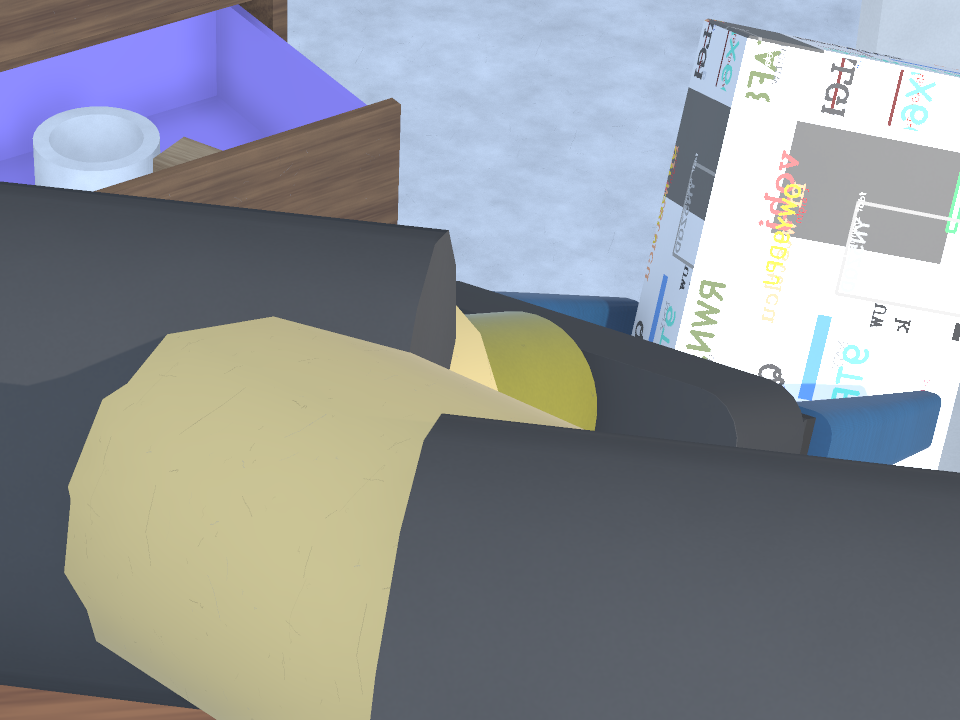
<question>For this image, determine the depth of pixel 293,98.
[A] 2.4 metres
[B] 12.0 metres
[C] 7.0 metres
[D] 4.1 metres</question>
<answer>A</answer>
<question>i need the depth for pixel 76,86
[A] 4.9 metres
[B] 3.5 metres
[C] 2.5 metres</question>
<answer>C</answer>
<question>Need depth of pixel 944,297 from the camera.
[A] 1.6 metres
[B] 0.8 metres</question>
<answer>B</answer>
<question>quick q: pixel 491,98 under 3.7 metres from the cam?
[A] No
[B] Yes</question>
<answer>B</answer>
